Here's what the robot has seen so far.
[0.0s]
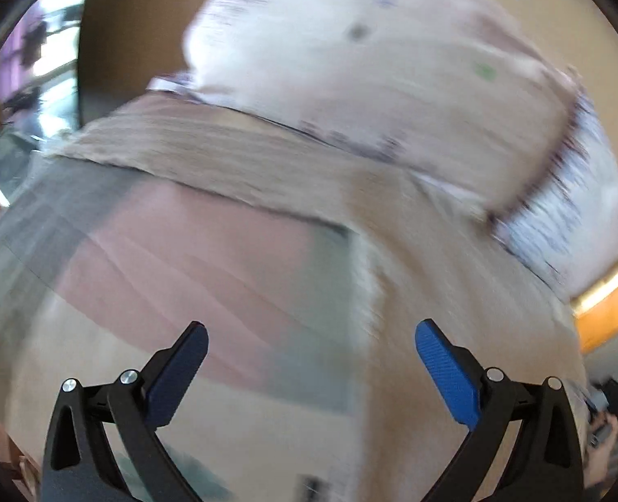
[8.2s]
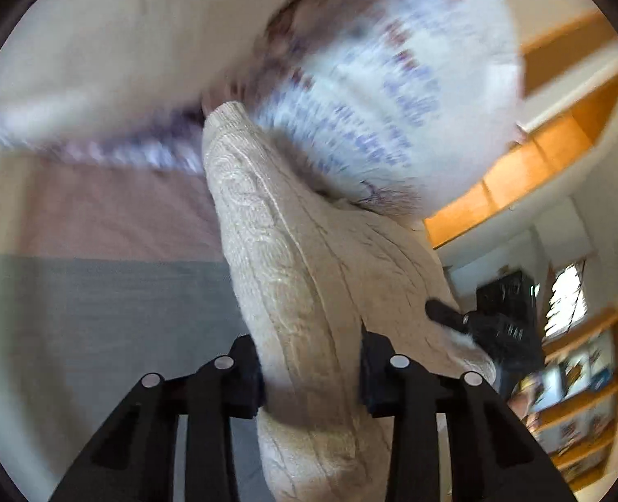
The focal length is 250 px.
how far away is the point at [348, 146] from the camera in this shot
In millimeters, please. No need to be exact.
approximately 224 mm
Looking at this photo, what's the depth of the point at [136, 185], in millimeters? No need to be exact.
approximately 132 mm
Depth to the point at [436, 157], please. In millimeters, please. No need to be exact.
approximately 260 mm
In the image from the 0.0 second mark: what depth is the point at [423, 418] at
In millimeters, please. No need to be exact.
approximately 138 mm
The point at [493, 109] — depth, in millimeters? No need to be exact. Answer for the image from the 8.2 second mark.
approximately 214 mm
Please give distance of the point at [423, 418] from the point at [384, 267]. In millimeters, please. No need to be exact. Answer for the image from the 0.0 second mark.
approximately 128 mm
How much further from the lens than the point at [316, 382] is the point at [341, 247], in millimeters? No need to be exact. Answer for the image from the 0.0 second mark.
approximately 72 mm
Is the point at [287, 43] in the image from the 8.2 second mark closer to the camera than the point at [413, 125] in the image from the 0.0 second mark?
yes
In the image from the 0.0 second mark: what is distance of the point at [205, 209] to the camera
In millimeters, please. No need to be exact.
approximately 190 mm
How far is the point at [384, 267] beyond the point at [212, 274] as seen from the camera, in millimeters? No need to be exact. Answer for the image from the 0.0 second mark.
approximately 42 mm
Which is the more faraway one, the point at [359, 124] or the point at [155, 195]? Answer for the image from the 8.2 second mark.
the point at [359, 124]
